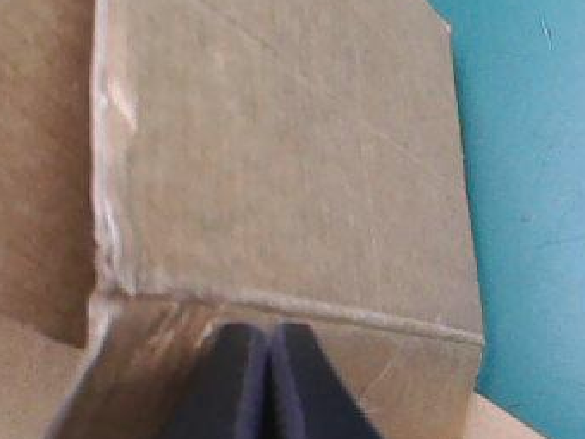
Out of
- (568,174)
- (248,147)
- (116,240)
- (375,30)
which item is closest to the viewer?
(116,240)

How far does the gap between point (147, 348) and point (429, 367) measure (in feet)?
0.367

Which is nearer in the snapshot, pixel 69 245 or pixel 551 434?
pixel 69 245

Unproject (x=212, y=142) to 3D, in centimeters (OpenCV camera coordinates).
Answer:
(-1.2, -1.2, 12.7)

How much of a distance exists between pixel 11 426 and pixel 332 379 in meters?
0.246

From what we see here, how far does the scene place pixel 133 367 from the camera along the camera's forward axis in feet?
0.361

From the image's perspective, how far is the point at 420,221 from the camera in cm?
21.0

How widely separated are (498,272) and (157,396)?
0.171 meters

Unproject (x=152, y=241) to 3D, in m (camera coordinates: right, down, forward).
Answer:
(-0.018, 0.003, 0.110)

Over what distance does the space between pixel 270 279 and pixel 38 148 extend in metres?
0.044

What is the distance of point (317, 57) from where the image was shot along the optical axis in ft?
0.551

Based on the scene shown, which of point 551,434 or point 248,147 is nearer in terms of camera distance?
point 248,147

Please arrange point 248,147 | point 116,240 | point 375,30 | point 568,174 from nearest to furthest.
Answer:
1. point 116,240
2. point 248,147
3. point 375,30
4. point 568,174

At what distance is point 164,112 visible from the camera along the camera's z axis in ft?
0.384

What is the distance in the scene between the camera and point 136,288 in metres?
0.106

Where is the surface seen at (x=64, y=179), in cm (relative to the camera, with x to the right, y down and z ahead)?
(-3.1, -0.5, 11.3)

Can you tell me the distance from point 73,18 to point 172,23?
15 millimetres

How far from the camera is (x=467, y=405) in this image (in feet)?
0.820

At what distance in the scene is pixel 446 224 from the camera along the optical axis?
229 mm

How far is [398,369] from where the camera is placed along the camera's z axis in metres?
0.191

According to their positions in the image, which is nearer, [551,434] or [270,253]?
[270,253]

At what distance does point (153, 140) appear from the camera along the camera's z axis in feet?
0.373
